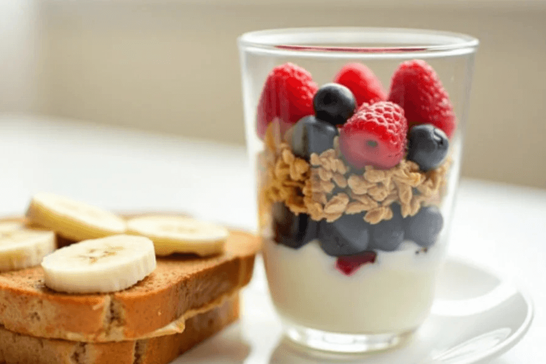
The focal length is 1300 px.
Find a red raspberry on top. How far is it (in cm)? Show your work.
Location: (422, 96)
Edges: (399, 67), (452, 134)
Apparent size = √((452 - 399)² + (134 - 67)²) = 85 px
Physical size ≈ 2.8 cm
Distance = focal length × physical size / apparent size = 1300 × 2.8 / 85 = 42.8 cm
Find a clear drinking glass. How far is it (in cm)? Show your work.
Location: (354, 174)
Edges: (350, 350), (358, 28)
Apparent size = √((358 - 350)² + (350 - 28)²) = 322 px
Physical size ≈ 10.9 cm
Distance = focal length × physical size / apparent size = 1300 × 10.9 / 322 = 44.0 cm
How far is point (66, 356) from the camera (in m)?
0.419
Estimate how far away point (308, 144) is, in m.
0.431
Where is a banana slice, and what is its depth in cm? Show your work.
Location: (100, 265)
Edges: (44, 274), (154, 255)
Apparent size = √((154 - 44)² + (274 - 255)²) = 112 px
Physical size ≈ 3.7 cm
Distance = focal length × physical size / apparent size = 1300 × 3.7 / 112 = 42.9 cm
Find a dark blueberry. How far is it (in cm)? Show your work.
Location: (344, 235)
Edges: (320, 241), (368, 229)
Apparent size = √((368 - 320)² + (241 - 229)²) = 49 px
Physical size ≈ 1.6 cm
Distance = focal length × physical size / apparent size = 1300 × 1.6 / 49 = 42.4 cm
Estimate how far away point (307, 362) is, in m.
0.444
